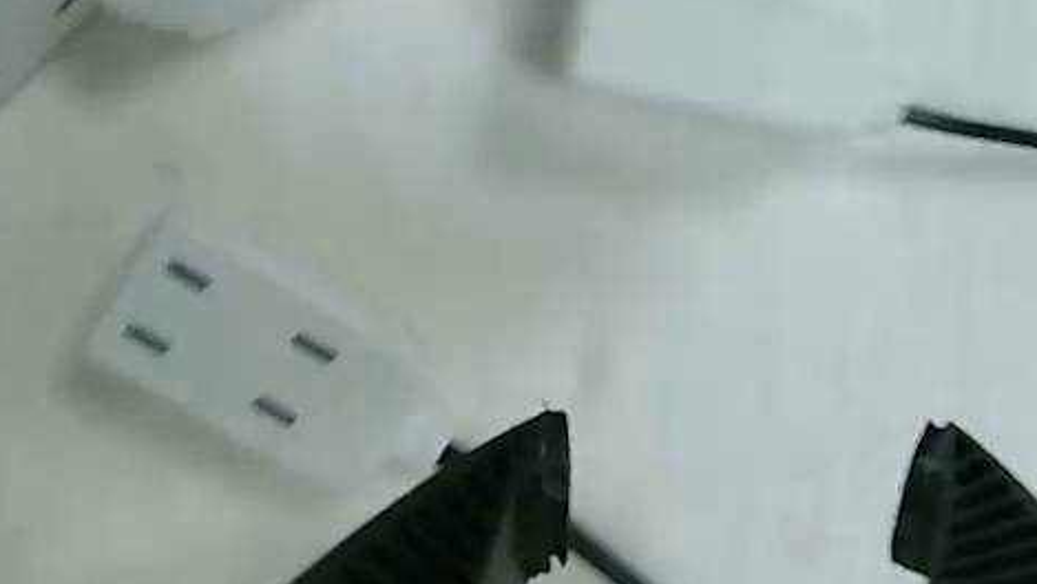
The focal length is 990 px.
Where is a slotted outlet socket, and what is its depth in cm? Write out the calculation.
Pixel: (255, 359)
Edges: (122, 275), (438, 450)
Size in the image = √((438 - 122)² + (450 - 275)²) = 361 px
Actual size ≈ 6.1 cm
Depth = focal length × actual size / size in the image = 990 × 6.1 / 361 = 16.7 cm
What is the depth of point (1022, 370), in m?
0.190
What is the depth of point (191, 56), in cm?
17.4
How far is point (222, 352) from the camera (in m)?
0.173
